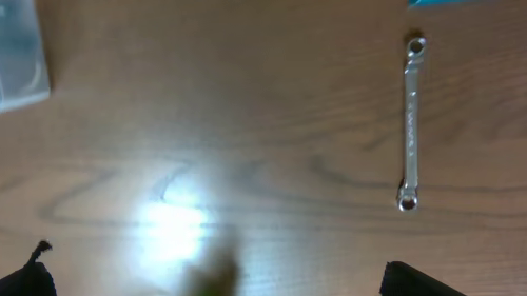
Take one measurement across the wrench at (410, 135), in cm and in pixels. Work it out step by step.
Physical span: about 16.5 cm
Edge pixels: (407, 211), (415, 38)
Apparent span = sqrt((415 - 407)^2 + (211 - 38)^2) = 173 px
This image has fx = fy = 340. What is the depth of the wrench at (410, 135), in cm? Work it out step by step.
Depth = focal length * physical span / apparent span = 340 * 16.5 / 173 = 32.4 cm
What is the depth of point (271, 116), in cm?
33.9
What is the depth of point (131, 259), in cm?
40.4
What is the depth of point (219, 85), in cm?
33.7
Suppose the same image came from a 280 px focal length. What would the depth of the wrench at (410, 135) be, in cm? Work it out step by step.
Depth = focal length * physical span / apparent span = 280 * 16.5 / 173 = 26.7 cm
